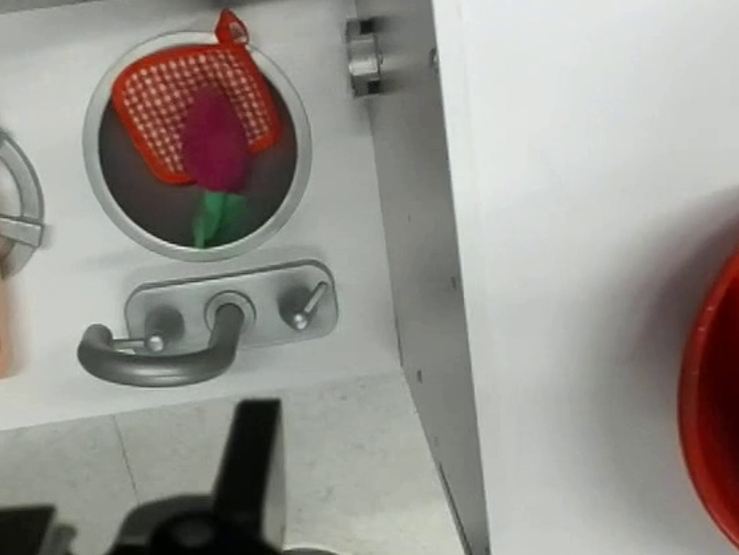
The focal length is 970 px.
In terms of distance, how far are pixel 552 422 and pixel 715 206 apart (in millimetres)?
99

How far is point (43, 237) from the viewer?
2.380 feet

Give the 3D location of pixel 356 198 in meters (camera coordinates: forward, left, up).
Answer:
(0.736, 0.009, 0.058)

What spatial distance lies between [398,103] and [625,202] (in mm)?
162

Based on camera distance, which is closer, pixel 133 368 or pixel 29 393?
pixel 133 368

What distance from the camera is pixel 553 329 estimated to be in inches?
14.17

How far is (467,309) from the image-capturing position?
35.5 cm

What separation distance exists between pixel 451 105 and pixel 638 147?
0.227 feet

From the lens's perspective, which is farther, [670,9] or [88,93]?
[88,93]

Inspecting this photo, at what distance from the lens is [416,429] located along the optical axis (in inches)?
49.60

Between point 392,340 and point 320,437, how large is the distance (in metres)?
0.531

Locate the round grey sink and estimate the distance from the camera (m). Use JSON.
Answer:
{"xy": [128, 183], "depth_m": 0.727}

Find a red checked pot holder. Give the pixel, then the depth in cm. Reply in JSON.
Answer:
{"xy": [160, 111], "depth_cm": 71.4}

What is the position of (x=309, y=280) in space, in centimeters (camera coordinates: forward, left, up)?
(73.6, 4.6, -0.2)

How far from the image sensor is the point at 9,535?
109 mm

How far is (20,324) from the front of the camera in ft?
2.440

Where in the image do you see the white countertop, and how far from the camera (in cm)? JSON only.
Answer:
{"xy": [340, 183], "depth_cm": 73.4}

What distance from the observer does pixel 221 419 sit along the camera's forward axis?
1258mm

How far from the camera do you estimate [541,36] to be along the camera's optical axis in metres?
0.337

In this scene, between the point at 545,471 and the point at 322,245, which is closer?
the point at 545,471
